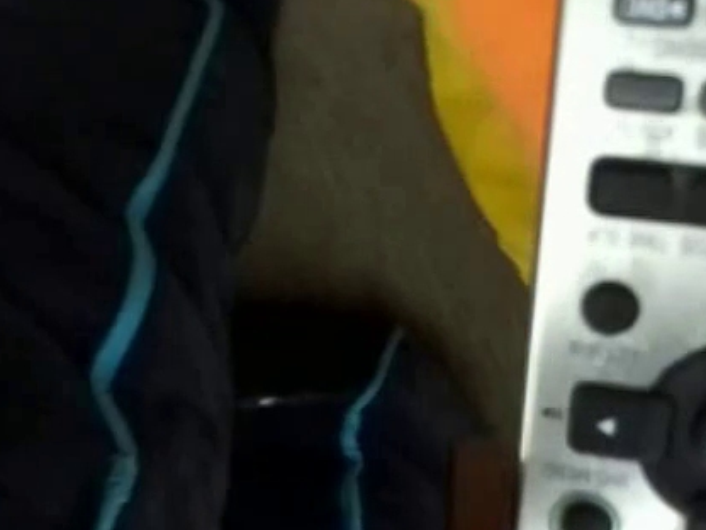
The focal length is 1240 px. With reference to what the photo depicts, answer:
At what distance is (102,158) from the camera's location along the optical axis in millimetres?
353

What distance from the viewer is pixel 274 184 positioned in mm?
471

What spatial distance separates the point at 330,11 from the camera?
430 millimetres

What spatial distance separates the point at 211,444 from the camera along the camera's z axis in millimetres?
356

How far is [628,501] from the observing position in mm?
140

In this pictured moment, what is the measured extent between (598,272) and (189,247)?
244 mm

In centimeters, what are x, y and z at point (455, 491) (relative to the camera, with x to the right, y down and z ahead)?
(1.2, 2.7, 14.7)

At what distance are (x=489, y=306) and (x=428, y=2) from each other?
19.3 centimetres

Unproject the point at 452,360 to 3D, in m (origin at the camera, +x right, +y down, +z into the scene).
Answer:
(0.040, 0.039, 0.494)

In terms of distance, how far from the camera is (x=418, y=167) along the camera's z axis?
0.451m

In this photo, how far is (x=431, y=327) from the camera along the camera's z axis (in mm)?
487

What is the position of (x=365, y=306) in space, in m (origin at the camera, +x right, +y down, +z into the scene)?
(0.006, 0.017, 0.491)

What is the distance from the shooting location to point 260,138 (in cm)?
41.8

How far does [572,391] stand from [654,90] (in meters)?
0.035

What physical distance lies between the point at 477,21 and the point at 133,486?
13.9cm

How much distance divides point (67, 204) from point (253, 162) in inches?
3.44

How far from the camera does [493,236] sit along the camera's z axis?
0.454 m
